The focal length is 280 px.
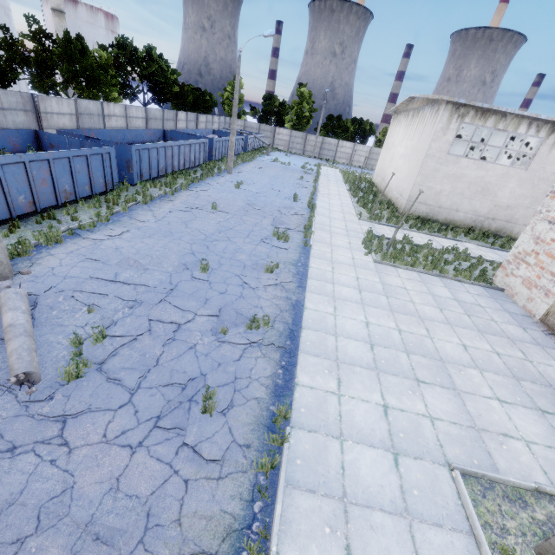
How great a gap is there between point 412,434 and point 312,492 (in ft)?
8.12

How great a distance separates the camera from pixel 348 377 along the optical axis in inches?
258

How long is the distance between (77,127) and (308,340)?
22.9 m

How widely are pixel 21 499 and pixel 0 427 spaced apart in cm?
131

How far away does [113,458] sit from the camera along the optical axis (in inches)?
169

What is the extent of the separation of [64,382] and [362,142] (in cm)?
5899

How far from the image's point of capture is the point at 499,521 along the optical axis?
4480 millimetres

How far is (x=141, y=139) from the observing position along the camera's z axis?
74.9 ft

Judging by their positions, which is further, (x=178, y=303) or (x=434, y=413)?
(x=178, y=303)

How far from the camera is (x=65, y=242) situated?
962cm

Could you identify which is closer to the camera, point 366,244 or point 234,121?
point 366,244

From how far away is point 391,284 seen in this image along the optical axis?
36.9 ft

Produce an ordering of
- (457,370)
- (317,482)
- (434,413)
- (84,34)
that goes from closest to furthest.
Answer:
(317,482) → (434,413) → (457,370) → (84,34)

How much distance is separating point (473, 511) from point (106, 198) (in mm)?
17115

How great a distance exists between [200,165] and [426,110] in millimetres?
18974

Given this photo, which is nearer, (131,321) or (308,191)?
(131,321)

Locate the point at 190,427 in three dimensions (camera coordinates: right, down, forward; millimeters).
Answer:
(-1532, 2645, 4879)

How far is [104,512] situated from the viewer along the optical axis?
374 centimetres

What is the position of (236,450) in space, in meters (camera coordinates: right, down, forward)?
(-0.70, 2.94, 4.71)

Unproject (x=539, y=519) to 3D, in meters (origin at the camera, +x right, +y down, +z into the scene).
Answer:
(4.37, 4.03, 4.62)

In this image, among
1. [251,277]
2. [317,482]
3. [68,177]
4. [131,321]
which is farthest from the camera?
[68,177]

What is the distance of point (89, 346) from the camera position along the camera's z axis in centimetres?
596

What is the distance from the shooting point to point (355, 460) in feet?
16.2
